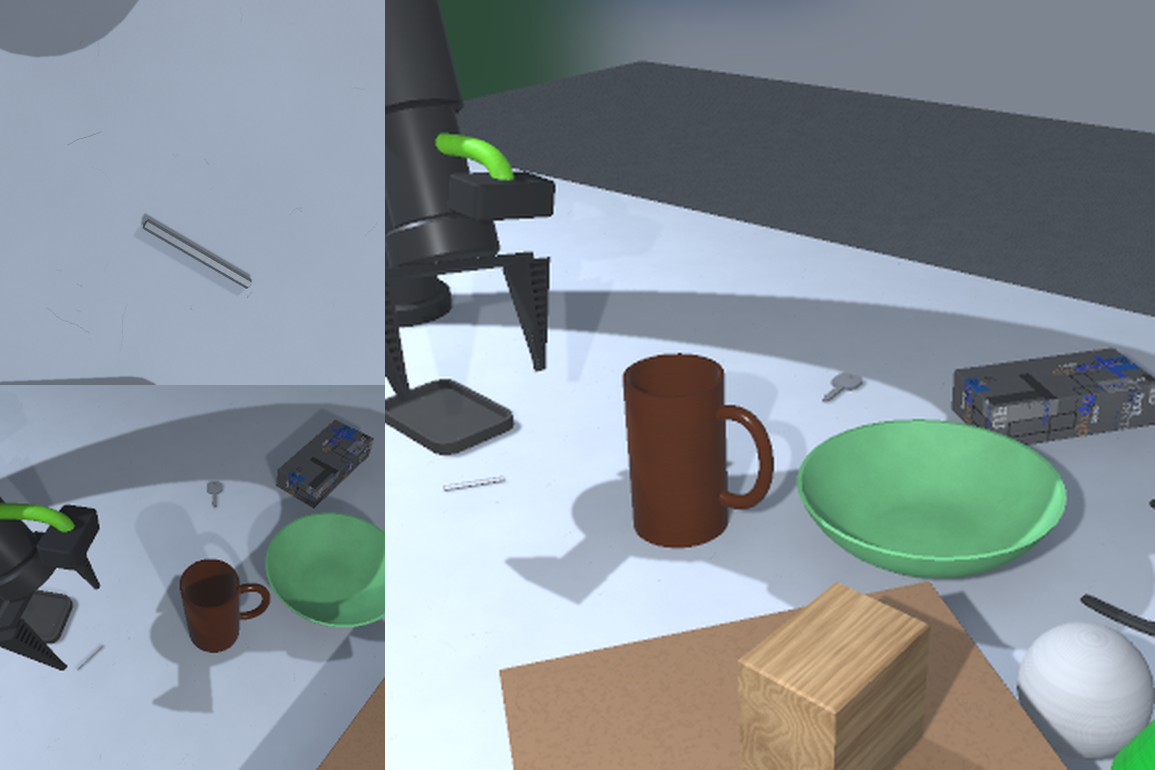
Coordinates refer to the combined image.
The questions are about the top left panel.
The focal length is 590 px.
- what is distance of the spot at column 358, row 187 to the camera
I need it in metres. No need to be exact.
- About 0.21 m
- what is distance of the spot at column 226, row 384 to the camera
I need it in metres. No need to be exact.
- About 0.21 m
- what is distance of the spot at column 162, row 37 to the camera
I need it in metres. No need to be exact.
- About 0.20 m
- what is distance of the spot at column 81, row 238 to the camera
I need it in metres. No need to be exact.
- About 0.20 m
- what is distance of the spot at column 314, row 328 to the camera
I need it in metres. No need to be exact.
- About 0.21 m
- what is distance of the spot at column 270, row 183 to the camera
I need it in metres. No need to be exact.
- About 0.21 m
